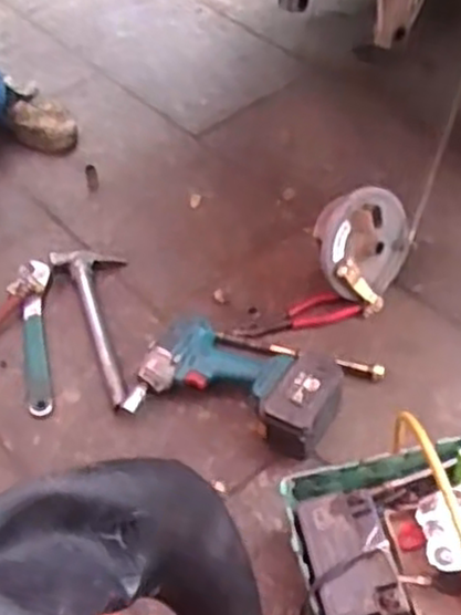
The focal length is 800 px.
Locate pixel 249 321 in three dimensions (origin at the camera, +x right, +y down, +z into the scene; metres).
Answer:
(0.027, 0.022, 1.181)

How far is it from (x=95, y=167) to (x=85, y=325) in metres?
0.397

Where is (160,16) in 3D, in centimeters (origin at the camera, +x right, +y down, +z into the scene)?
(-15.3, -62.6, 185.7)

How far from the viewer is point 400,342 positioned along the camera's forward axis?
3.777 feet

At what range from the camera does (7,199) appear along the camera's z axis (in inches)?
58.18

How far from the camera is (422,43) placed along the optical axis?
1667mm

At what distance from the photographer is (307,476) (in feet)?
2.961

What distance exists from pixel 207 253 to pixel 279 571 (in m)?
0.547

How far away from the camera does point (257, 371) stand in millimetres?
1094

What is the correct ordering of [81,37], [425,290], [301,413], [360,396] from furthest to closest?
[81,37] > [425,290] > [360,396] > [301,413]

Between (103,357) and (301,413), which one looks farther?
(103,357)

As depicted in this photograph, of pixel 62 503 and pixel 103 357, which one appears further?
pixel 103 357

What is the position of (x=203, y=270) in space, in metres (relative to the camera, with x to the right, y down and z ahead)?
(-0.042, -0.055, 1.273)

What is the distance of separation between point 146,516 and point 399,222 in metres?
0.754

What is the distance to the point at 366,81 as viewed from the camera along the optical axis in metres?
1.641

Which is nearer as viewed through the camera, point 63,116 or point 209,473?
point 209,473

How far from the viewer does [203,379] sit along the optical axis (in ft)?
3.568

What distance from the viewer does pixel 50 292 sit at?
126.1cm

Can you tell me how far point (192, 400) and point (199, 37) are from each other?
964 millimetres

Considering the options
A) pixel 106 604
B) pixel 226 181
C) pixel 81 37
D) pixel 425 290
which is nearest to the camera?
pixel 106 604

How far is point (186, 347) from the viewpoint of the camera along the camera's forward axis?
3.628 ft

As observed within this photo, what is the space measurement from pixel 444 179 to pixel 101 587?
1097 mm

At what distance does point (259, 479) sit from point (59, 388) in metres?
0.321
